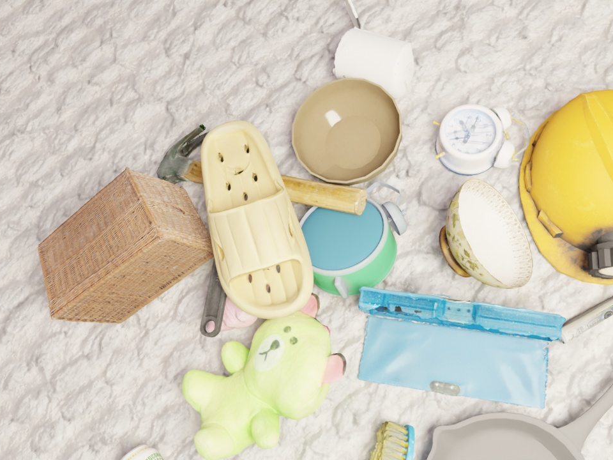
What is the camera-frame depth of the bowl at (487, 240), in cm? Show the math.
Opposite edges: (487, 183), (487, 285)
Real size parallel to the image plane ≈ 12.4 cm
Apparent size = 285 - 183 = 102 px
Focal length ≈ 590 px
Depth = focal length · real size / apparent size = 590 · 12.4 / 102 = 71.7 cm
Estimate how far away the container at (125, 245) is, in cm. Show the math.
Opposite edges: (49, 308), (193, 204)
Real size parallel to the image plane ≈ 22.9 cm
Apparent size = √((193 - 49)² + (308 - 204)²) = 178 px
Depth = focal length · real size / apparent size = 590 · 22.9 / 178 = 75.9 cm
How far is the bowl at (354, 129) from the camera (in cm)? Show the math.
Opposite edges: (291, 133), (402, 133)
Real size parallel to the image plane ≈ 15.2 cm
Apparent size = 402 - 291 = 111 px
Depth = focal length · real size / apparent size = 590 · 15.2 / 111 = 80.8 cm
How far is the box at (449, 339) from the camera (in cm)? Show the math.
Opposite edges: (358, 307), (560, 338)
Real size parallel to the image plane ≈ 23.9 cm
Apparent size = √((560 - 358)² + (338 - 307)²) = 204 px
Depth = focal length · real size / apparent size = 590 · 23.9 / 204 = 69.1 cm
